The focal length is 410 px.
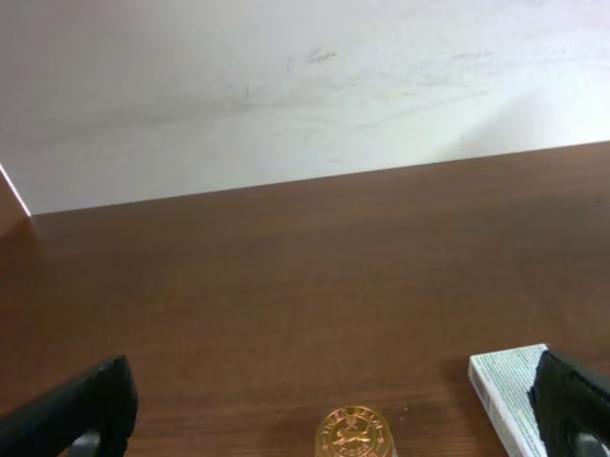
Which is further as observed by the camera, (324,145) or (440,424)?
(324,145)

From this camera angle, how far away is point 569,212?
1.380 feet

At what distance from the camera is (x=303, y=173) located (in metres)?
0.624

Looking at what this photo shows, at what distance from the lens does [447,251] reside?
40.4 cm

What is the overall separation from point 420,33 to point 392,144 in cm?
14.8

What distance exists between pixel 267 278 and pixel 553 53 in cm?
46.0

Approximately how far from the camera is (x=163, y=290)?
445 mm

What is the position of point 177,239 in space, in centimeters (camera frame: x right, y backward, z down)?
(-16.1, -53.9, 1.4)

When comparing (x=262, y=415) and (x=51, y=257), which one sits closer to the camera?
(x=262, y=415)

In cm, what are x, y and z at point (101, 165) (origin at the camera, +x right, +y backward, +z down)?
(-30.9, -65.2, -9.6)

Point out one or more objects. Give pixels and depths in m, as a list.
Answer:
- gold-capped jar (352, 436): 0.203 m
- white-green box (508, 394): 0.231 m

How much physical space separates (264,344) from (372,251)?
0.499 feet

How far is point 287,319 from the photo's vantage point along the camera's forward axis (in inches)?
14.48

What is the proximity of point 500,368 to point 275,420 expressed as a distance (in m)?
0.152

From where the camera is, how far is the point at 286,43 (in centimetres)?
53.6

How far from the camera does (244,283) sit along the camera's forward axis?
42.7 cm

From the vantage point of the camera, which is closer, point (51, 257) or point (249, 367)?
point (249, 367)

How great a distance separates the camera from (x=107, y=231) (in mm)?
599
